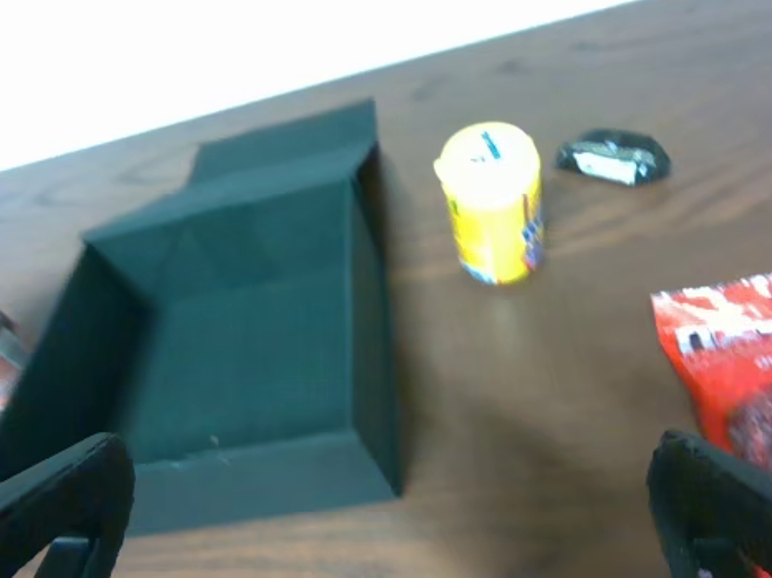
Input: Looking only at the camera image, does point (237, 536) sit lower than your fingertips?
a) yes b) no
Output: a
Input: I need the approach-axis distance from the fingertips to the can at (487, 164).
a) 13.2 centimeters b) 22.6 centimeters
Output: b
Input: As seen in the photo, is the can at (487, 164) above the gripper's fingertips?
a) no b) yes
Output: b
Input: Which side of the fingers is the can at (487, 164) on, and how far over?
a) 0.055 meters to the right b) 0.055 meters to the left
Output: a
